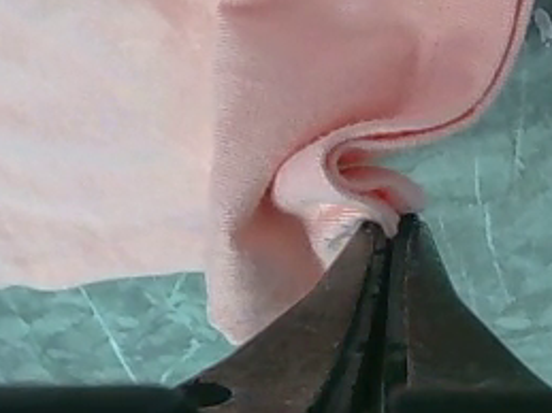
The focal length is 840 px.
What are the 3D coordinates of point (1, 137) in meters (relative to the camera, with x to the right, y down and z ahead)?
(-0.076, -0.020, 0.251)

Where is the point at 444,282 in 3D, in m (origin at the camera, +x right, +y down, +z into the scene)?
(0.022, 0.010, 0.110)

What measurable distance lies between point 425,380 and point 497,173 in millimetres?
115

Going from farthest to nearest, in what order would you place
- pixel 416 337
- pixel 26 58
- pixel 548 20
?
pixel 26 58 → pixel 548 20 → pixel 416 337

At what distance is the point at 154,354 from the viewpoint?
31.8cm

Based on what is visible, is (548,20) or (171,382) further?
(171,382)

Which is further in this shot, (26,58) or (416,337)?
(26,58)

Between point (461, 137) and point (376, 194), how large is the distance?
0.144ft

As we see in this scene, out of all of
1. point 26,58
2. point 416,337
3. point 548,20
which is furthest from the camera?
point 26,58

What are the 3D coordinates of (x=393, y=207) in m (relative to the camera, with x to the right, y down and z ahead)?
(0.020, 0.000, 0.144)

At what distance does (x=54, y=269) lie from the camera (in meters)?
0.296

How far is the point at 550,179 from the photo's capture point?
0.589 feet

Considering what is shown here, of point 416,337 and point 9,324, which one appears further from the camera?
point 9,324

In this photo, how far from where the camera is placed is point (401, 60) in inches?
6.32

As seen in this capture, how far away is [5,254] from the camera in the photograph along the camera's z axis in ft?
0.991

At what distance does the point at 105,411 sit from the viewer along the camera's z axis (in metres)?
0.036

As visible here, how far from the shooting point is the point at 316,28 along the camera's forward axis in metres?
0.167

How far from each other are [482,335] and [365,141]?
71 mm

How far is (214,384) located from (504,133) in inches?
4.49

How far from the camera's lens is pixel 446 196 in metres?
0.197

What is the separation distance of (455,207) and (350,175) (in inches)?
2.19

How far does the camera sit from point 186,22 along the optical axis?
188 mm

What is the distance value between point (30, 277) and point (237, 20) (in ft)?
0.532
